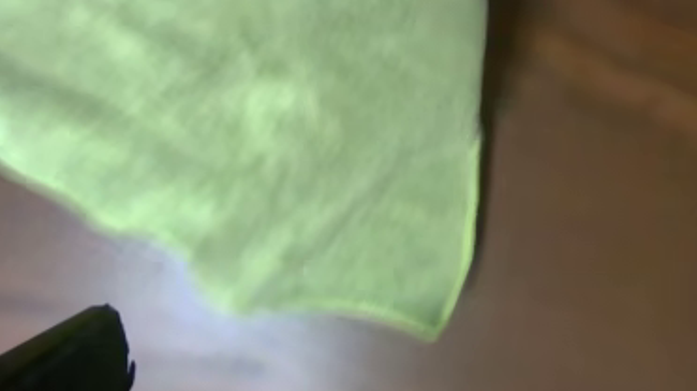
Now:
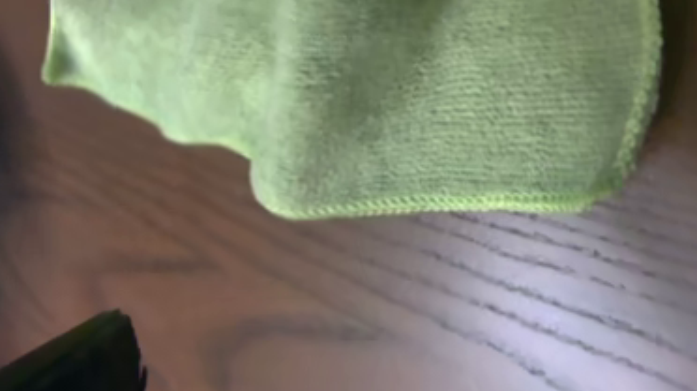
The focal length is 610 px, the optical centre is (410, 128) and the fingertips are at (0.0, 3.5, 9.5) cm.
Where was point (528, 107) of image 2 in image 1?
[396, 266]
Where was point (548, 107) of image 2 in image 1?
[407, 267]
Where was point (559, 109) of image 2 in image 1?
[413, 270]
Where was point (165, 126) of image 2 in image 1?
[97, 212]
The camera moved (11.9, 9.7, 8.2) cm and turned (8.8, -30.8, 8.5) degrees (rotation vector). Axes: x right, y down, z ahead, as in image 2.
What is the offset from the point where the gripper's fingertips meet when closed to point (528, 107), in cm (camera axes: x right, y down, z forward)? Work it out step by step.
In image 1: (396, 266)
Lens distortion: small
Corrected for the turn = (396, 266) rotated by (-8.8, 30.8, -8.5) degrees = (800, 375)
Disparity in x = 800 - 528 = 272 px
Pixels from centre = 800 - 410 = 390 px
Depth = (focal length × move right - pixels from centre × move ahead) / disparity = (610 × 11.9 - 390 × 8.2) / 272 = (7259 - 3198) / 272 = 4061 / 272 = 14.9 cm
Right of the camera = (x - centre x) × depth / focal length = (528 - 410) × 14.9 / 610 = 2.9 cm
Down from the camera = (y - centre y) × depth / focal length = (107 - 128) × 14.9 / 610 = -0.5 cm
Offset = (right, down, depth) - fingertips = (2.9, -0.5, 14.9) - (0.0, 3.5, 9.5) = (2.9, -4.0, 5.4) cm
Would the fingertips close on that exact spot? no
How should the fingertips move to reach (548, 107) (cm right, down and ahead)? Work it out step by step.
In image 1: (407, 267)
Lens distortion: small
Corrected for the turn = (407, 267) rotated by (-8.8, 30.8, -8.5) degrees = (816, 377)
Disparity in y = 377 - 107 = 270 px
Pixels from centre = 377 - 128 = 249 px
Depth = (focal length × move down - pixels from centre × move ahead) / disparity = (610 × 9.7 - 249 × 8.2) / 270 = (5917 - 2041.8) / 270 = 3875.2 / 270 = 14.4 cm
Right of the camera = (x - centre x) × depth / focal length = (548 - 410) × 14.4 / 610 = 3.3 cm
Down from the camera = (y - centre y) × depth / focal length = (107 - 128) × 14.4 / 610 = -0.5 cm
Offset = (right, down, depth) - fingertips = (3.3, -0.5, 14.4) - (0.0, 3.5, 9.5) = (3.3, -4.0, 4.9) cm
Would the fingertips close on that exact spot? no
